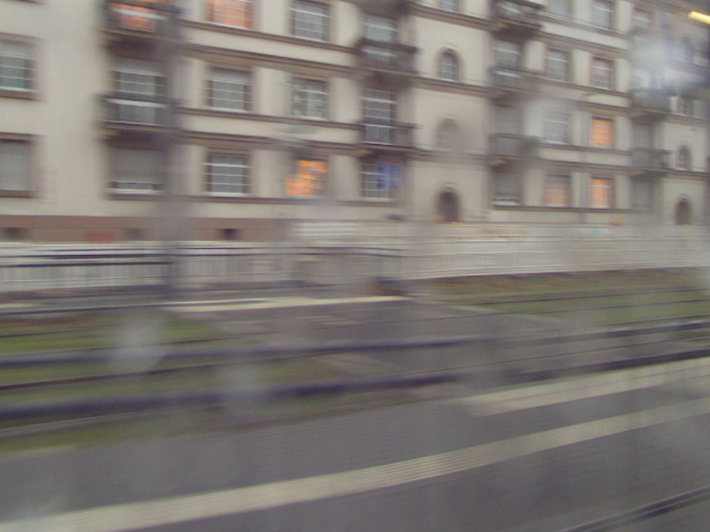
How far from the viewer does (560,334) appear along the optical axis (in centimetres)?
305

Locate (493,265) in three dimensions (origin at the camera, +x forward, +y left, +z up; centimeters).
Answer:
(1918, -373, 4)

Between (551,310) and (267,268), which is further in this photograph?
(267,268)

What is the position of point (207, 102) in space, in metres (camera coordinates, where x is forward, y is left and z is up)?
(25.98, 5.65, 6.03)

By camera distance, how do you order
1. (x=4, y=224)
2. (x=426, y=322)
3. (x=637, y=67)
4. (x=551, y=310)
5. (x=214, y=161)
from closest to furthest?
1. (x=551, y=310)
2. (x=426, y=322)
3. (x=4, y=224)
4. (x=214, y=161)
5. (x=637, y=67)

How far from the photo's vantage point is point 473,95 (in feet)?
110

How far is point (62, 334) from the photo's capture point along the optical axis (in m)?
8.80

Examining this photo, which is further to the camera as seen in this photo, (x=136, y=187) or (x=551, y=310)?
(x=136, y=187)

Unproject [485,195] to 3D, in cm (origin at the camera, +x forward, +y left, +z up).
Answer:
(3432, -636, 338)

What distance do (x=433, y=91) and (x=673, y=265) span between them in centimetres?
1364

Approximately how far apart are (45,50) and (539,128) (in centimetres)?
2432

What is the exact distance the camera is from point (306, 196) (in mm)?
28467

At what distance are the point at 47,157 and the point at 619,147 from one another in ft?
101

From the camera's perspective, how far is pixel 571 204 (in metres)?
37.8

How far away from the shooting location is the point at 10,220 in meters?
22.2

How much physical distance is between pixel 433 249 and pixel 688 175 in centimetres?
3220

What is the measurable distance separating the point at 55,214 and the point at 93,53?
18.4 ft

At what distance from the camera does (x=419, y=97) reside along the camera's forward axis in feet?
104

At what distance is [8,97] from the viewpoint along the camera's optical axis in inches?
857

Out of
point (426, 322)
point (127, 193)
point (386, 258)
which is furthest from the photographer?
point (127, 193)

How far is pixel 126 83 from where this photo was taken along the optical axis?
2418 centimetres

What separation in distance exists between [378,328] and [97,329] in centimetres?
802
